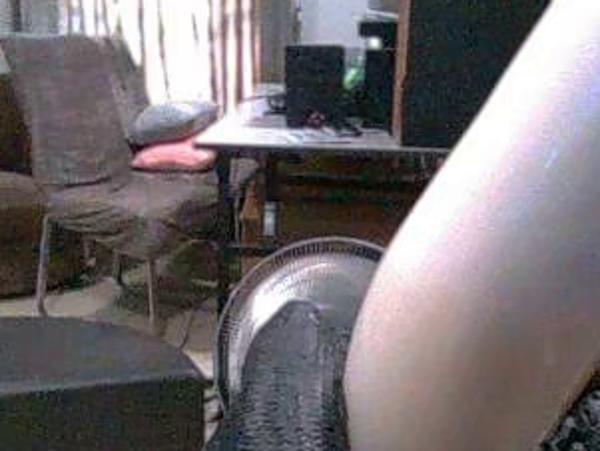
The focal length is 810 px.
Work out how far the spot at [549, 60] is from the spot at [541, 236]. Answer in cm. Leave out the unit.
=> 1.5
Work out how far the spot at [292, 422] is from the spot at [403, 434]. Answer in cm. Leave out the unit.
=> 1.0
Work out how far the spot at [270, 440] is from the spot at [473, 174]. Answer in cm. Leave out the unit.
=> 2.9
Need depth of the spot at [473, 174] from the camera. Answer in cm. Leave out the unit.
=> 7.0
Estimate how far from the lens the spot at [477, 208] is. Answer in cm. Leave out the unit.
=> 6.8
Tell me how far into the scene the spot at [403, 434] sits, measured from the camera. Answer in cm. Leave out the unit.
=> 6.9
